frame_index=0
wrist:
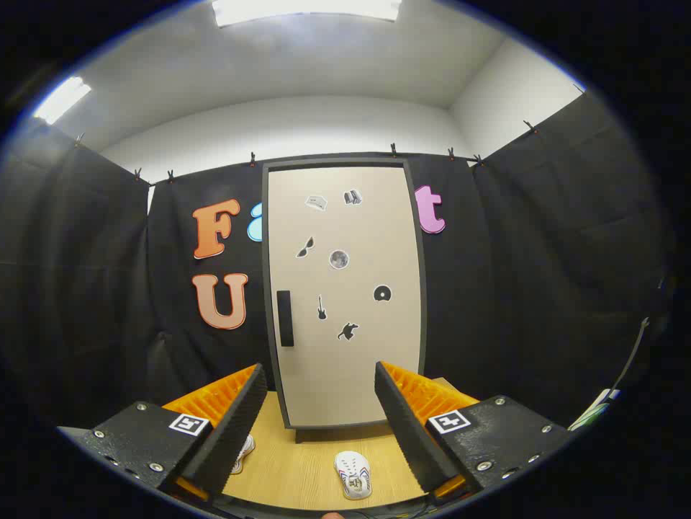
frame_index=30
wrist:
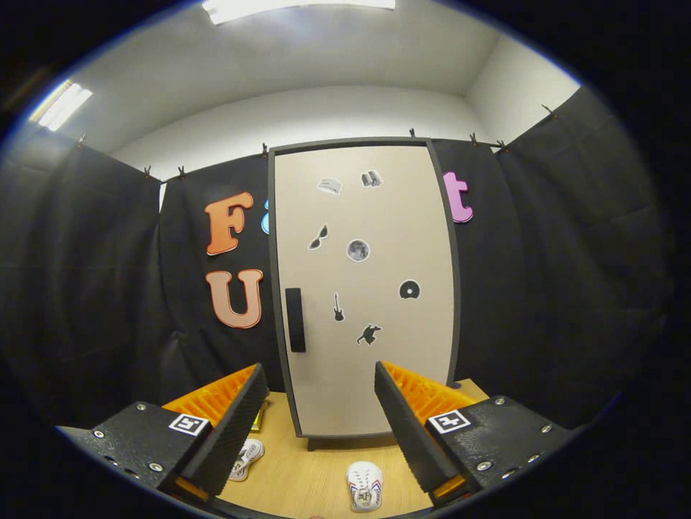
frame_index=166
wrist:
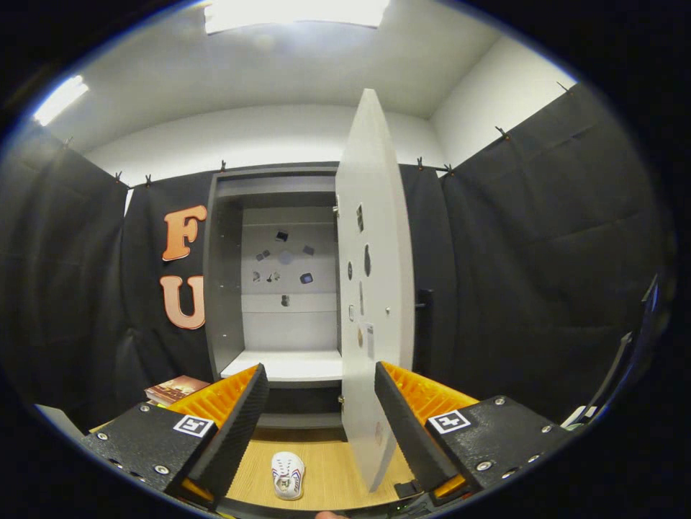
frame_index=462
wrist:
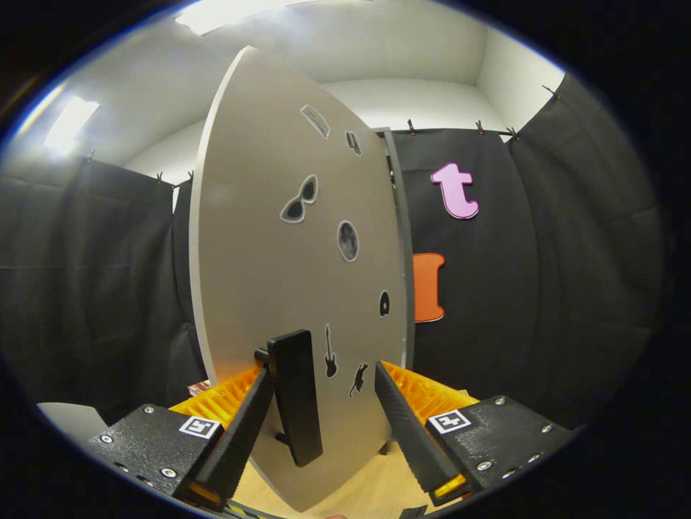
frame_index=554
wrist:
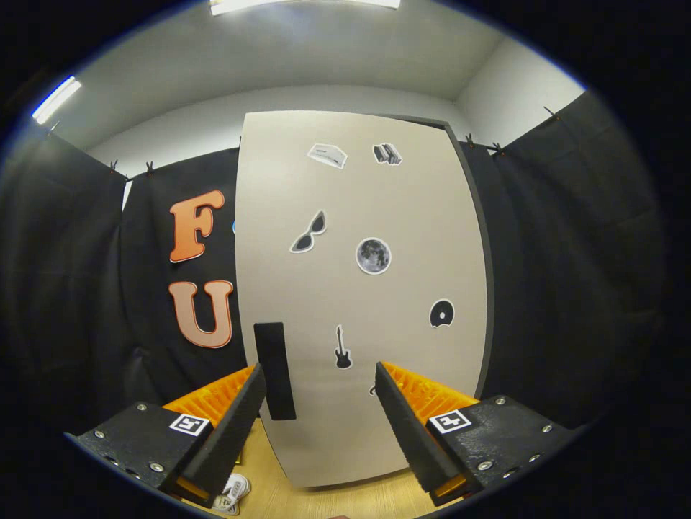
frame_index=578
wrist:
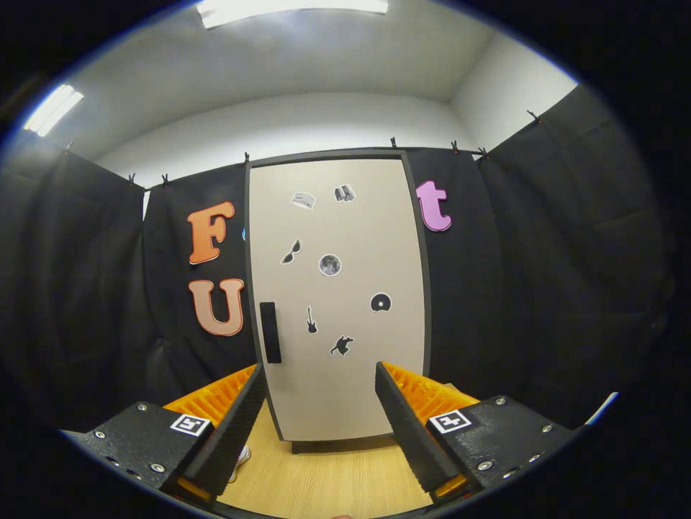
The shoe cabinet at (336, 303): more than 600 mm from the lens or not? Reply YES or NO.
NO
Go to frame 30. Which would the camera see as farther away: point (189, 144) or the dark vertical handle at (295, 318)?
point (189, 144)
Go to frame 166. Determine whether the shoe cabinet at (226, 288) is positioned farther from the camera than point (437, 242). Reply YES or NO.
NO
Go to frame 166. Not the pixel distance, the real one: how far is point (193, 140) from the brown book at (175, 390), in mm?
approx. 1882 mm
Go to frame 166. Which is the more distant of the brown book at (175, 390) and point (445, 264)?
point (445, 264)
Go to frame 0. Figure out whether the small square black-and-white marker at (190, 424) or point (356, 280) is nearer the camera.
the small square black-and-white marker at (190, 424)
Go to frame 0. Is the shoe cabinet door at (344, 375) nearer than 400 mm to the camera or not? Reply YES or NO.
NO
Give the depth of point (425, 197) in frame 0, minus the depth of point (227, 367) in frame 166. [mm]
586 mm
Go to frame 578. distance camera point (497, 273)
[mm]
approx. 849 mm
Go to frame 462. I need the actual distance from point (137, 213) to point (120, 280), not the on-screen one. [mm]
approx. 408 mm
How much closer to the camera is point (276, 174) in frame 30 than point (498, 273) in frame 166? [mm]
406 mm
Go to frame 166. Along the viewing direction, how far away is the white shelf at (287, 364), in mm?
approx. 601 mm
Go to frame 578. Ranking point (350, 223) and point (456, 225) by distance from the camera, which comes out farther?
point (456, 225)
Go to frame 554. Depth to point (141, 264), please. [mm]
approx. 708 mm
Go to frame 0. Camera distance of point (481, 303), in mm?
approx. 1040 mm
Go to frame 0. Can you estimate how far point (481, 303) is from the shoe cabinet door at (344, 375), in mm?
approx. 882 mm
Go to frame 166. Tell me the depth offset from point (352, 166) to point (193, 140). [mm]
approx. 954 mm
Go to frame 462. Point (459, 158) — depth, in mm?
approx. 839 mm
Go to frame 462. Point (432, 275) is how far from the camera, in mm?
approx. 842 mm
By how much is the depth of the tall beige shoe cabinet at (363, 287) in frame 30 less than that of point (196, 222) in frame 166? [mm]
506 mm
